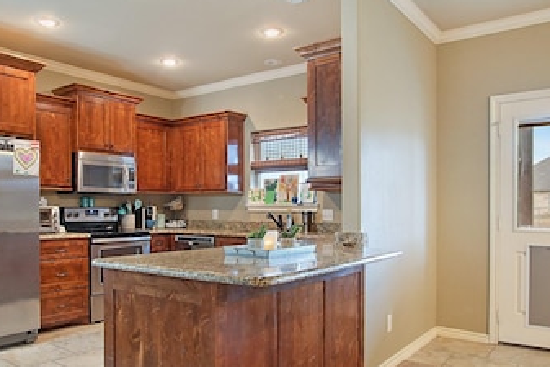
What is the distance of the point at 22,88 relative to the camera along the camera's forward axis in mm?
4030

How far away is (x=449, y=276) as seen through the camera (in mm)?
4442

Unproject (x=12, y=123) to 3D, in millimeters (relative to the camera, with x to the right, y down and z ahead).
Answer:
(-2280, -518, 3932)

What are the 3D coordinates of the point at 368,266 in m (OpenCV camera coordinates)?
(0.62, 0.57, 3.23)

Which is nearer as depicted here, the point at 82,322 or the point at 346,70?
the point at 346,70

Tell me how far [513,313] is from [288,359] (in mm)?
2715

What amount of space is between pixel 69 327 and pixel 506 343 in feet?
13.4

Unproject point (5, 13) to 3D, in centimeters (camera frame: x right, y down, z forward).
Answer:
(-222, -139, 377)

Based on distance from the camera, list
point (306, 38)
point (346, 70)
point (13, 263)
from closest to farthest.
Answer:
1. point (346, 70)
2. point (13, 263)
3. point (306, 38)

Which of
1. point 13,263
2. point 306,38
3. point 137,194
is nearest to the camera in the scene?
point 13,263

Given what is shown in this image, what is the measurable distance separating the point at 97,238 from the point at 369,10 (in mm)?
3314

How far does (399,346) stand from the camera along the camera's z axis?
3.71m

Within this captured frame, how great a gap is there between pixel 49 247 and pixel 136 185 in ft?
4.84

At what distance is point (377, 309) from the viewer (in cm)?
336

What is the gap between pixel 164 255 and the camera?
244 cm

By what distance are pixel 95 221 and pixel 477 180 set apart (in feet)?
13.2

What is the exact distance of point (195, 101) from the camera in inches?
256

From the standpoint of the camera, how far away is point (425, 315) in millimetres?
4231

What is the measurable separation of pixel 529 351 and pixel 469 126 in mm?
1980

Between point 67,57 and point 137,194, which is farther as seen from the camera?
point 137,194

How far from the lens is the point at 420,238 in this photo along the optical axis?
13.5ft

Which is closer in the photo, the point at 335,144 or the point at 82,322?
the point at 335,144

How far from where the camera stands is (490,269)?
426cm
